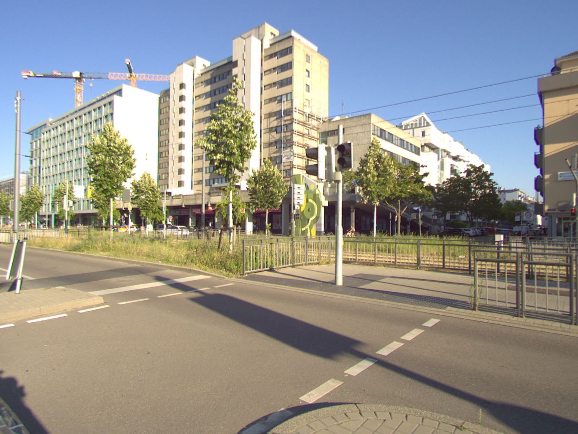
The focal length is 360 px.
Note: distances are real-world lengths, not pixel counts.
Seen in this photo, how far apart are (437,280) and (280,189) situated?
19.6 metres

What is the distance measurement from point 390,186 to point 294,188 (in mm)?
20205

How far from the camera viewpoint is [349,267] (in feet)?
39.8

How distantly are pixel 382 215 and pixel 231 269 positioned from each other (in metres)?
48.9

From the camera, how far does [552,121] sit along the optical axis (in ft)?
113

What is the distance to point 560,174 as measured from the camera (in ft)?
111

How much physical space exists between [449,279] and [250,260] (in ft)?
17.0

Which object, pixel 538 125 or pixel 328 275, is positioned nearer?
pixel 328 275

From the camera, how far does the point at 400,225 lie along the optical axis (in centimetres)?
4413

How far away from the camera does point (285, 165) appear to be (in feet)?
215

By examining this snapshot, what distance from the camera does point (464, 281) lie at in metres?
8.87

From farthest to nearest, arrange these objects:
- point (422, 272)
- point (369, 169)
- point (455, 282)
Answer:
point (369, 169)
point (422, 272)
point (455, 282)

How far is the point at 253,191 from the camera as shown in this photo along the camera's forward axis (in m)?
27.0

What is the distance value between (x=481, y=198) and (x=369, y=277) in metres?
72.6

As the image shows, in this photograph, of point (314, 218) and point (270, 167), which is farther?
point (314, 218)

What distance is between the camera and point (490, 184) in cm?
7309

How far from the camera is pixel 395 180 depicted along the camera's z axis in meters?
22.4

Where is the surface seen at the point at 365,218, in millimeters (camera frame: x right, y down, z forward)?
(13420, 314, 64434)

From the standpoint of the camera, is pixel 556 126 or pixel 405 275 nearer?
pixel 405 275

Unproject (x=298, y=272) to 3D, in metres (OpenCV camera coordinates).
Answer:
(0.27, 1.50, 10.17)

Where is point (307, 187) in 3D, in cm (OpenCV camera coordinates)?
(241, -379, 4734)

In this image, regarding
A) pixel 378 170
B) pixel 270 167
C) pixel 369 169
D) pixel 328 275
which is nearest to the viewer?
pixel 328 275

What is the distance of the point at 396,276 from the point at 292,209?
39108mm
